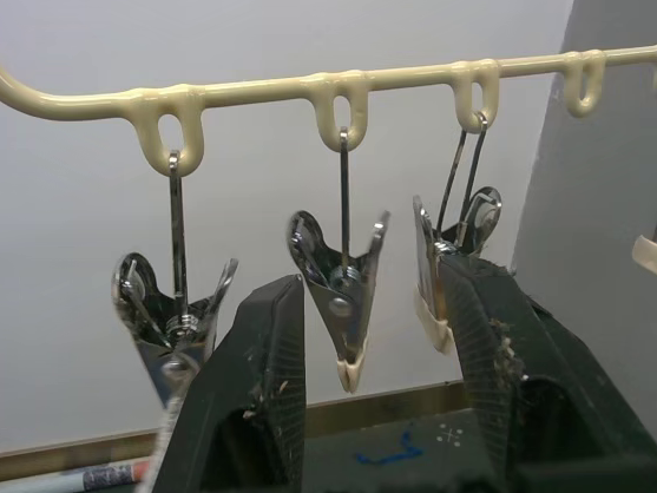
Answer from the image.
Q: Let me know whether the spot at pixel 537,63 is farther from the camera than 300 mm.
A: no
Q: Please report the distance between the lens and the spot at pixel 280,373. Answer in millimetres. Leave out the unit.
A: 74
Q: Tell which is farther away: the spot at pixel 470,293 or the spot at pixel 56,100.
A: spot at pixel 56,100
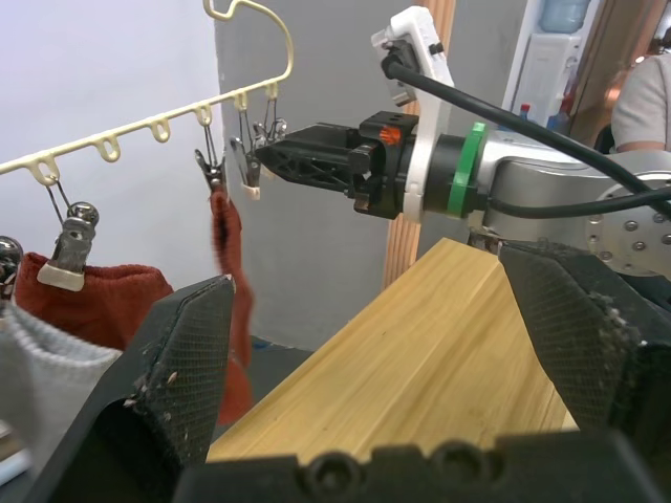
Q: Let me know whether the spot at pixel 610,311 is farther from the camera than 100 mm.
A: no
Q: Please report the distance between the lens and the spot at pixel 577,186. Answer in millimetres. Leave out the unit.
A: 204
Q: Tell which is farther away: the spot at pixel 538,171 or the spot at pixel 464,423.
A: spot at pixel 464,423
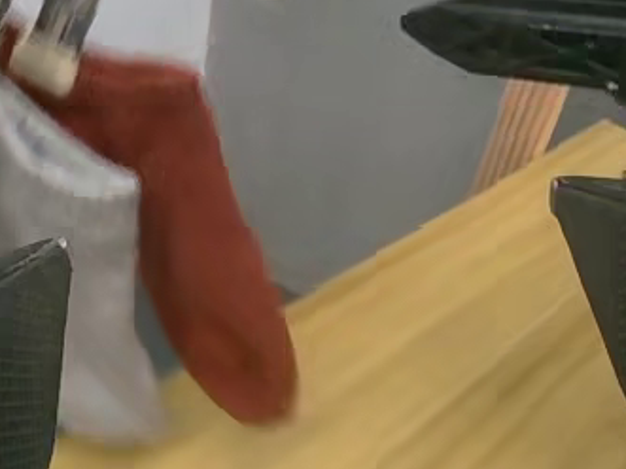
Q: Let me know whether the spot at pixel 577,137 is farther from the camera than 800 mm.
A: no
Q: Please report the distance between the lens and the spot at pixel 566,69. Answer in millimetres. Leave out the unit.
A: 230
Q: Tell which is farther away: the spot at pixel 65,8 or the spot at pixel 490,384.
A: spot at pixel 490,384
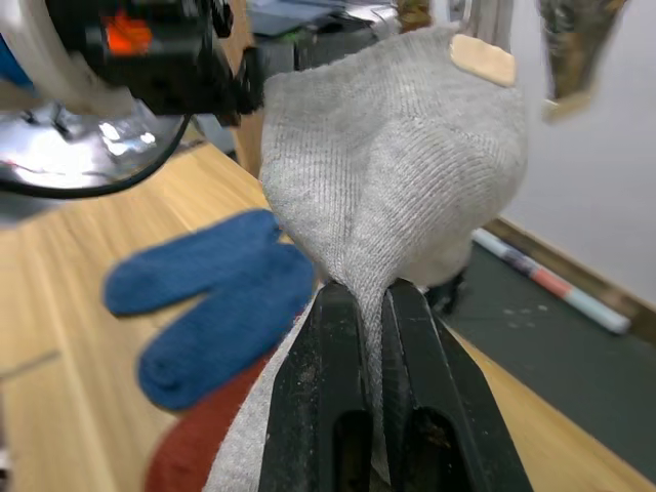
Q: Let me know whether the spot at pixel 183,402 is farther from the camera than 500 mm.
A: no
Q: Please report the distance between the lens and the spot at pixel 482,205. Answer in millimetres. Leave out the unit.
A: 96
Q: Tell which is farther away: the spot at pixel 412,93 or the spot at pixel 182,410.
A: spot at pixel 182,410
